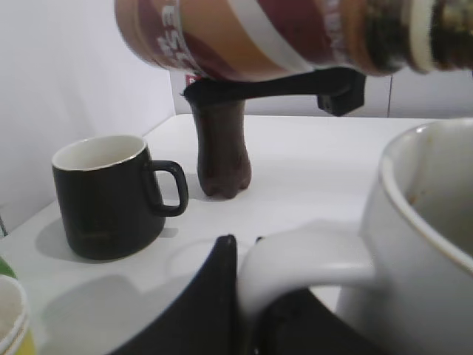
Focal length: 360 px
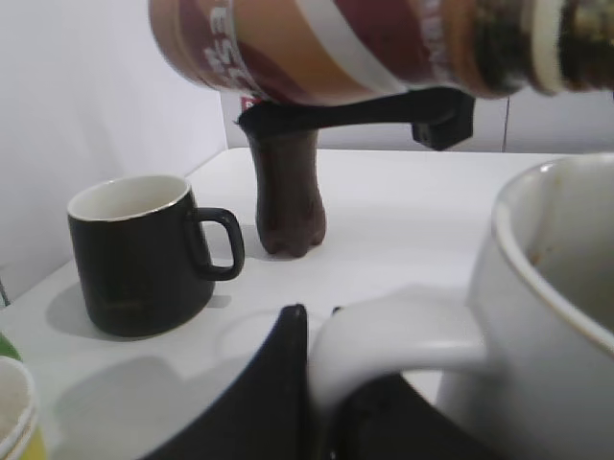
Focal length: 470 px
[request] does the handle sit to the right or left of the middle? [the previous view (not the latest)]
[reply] left
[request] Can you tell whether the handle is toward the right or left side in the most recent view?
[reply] left
